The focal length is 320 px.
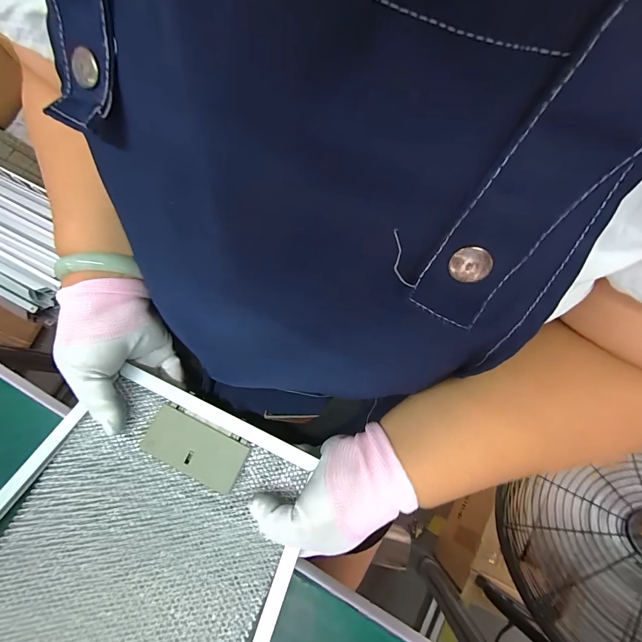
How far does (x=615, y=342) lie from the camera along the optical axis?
19.1 cm

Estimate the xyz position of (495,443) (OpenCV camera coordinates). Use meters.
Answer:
(0.116, 0.081, 0.212)

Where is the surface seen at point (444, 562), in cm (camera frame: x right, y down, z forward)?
(29.6, 57.6, 76.4)

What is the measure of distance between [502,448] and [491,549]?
0.750 metres

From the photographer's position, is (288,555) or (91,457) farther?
(91,457)

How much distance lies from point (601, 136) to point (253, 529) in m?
0.302

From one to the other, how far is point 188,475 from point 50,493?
111 millimetres

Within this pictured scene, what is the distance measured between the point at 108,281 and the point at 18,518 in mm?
196

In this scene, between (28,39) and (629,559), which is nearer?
(28,39)

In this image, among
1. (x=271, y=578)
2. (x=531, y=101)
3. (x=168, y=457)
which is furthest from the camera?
(x=168, y=457)

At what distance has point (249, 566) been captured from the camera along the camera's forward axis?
0.246m

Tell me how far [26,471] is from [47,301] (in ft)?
0.937

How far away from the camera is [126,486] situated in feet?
0.863

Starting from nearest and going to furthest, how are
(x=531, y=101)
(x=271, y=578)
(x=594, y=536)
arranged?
1. (x=531, y=101)
2. (x=271, y=578)
3. (x=594, y=536)

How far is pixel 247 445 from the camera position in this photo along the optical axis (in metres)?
0.267

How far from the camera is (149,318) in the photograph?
0.280 meters

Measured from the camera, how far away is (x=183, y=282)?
0.667 feet

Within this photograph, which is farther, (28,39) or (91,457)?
(91,457)

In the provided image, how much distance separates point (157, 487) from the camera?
26.3 centimetres

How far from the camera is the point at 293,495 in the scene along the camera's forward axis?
0.844ft

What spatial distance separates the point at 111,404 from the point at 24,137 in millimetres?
834

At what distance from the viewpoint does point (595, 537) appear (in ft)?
1.698

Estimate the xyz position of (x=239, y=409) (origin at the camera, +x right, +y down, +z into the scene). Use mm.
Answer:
(-73, 79, 285)
